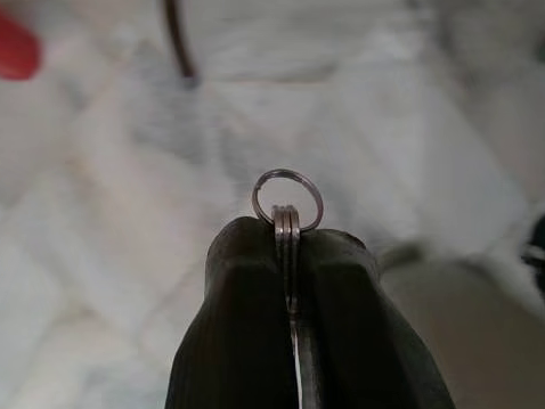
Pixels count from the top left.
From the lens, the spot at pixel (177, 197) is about 26.3 in away.
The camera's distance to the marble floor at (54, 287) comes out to 27.3 in.
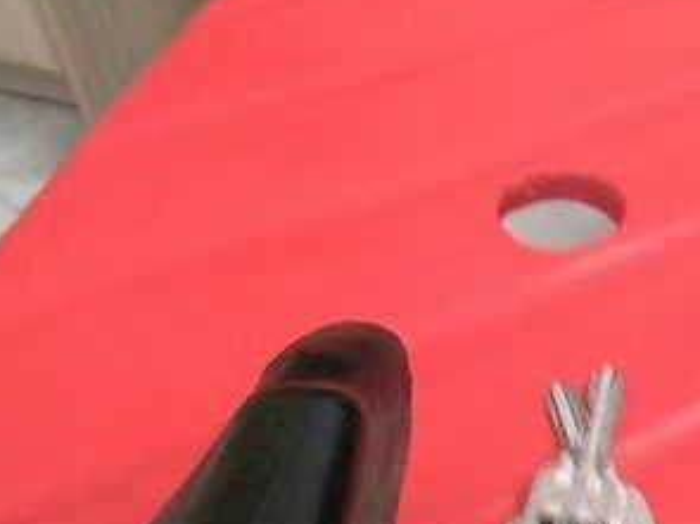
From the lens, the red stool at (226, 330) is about 8.9 in away.
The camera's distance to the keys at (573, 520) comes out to 7.0 in.
